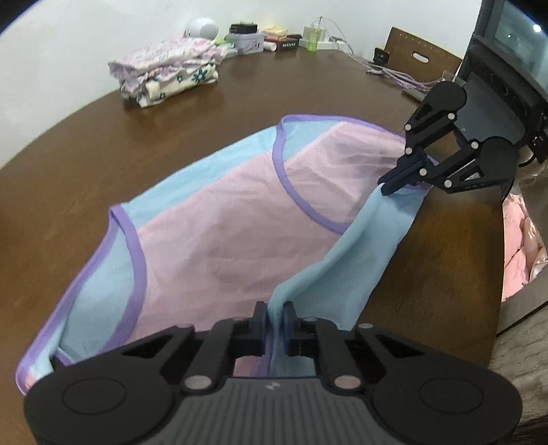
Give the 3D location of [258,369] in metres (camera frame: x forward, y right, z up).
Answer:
(0.157, -0.011, -0.082)

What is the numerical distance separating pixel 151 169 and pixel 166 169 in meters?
0.019

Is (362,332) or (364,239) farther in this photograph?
(364,239)

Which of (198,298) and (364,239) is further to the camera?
(364,239)

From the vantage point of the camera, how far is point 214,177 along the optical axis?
0.838 ft

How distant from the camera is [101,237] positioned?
0.209 metres

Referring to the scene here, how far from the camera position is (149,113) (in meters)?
0.344

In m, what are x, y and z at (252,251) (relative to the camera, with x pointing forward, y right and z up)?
(0.212, -0.017, -0.003)

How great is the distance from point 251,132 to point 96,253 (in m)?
0.243

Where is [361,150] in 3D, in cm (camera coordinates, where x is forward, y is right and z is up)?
(31.6, 12.0, 13.2)

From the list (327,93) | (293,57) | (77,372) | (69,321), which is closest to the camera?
(77,372)

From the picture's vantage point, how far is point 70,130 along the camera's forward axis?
324 mm

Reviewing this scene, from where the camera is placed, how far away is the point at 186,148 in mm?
291

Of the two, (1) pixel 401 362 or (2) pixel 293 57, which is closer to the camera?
(1) pixel 401 362

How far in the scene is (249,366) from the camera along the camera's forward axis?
0.525 feet

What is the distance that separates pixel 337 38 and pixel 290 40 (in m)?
0.240

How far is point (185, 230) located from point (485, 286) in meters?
0.328

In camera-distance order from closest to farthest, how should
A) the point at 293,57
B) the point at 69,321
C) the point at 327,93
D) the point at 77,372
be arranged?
the point at 77,372, the point at 69,321, the point at 327,93, the point at 293,57

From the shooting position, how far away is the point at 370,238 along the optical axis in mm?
228

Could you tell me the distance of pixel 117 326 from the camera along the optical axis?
0.529 ft

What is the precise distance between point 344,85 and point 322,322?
0.563 metres

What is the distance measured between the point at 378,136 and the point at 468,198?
6.82 inches

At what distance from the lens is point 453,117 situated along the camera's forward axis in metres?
0.183
